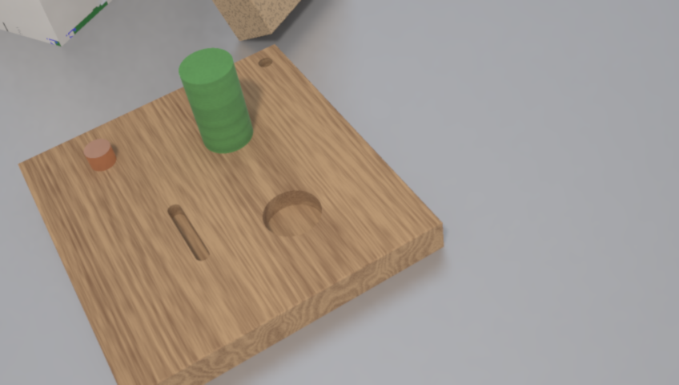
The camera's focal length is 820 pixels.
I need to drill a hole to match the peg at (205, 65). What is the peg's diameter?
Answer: approximately 2 cm
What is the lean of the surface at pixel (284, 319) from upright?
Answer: approximately 0 deg
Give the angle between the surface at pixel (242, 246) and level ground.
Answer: approximately 0 deg
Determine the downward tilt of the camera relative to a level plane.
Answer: approximately 48 deg
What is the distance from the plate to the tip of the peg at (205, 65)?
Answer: approximately 3 cm
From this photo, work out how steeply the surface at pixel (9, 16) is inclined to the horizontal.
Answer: approximately 90 deg
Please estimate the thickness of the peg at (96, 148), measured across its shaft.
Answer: approximately 1 cm
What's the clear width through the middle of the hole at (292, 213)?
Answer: approximately 2 cm
